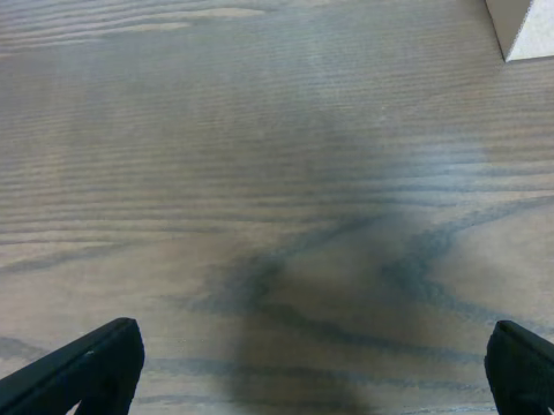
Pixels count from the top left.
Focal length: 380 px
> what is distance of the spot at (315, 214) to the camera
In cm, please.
Roughly 21.7 centimeters from the viewpoint.
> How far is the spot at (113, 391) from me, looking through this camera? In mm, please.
Approximately 89 millimeters.
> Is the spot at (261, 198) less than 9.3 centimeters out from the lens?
no
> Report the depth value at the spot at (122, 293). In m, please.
About 0.223 meters from the camera.
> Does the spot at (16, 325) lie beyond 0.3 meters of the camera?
no
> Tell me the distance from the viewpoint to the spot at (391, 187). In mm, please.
Roughly 214 millimeters.
